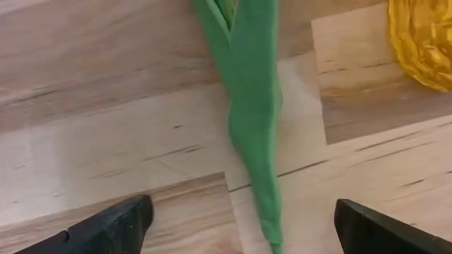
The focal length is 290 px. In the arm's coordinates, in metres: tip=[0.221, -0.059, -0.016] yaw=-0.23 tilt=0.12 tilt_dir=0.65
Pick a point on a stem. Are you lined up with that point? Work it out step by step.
Stem: at (267, 202)
Where the gripper would land: (245, 212)
Offset right in the image ≈ 0.006 m
Offset up in the image ≈ 0.009 m
Image right, in the arm's axes = (cos(yaw), sin(yaw)) = (cos(-0.23), sin(-0.23)) = (0.974, -0.228)
Image up, in the arm's axes = (-sin(yaw), cos(yaw)) = (0.228, 0.974)
Move = offset right × image right + offset up × image up = 0.006 × (0.974, -0.228) + 0.009 × (0.228, 0.974) = (0.008, 0.007) m
Target = tip + move = (0.221, -0.059) + (0.008, 0.007) = (0.229, -0.052) m
Distance to move = √(0.008² + 0.007²) = 0.011 m
Lined up (within 0.02 m)? 0.011 < 0.02, so yes
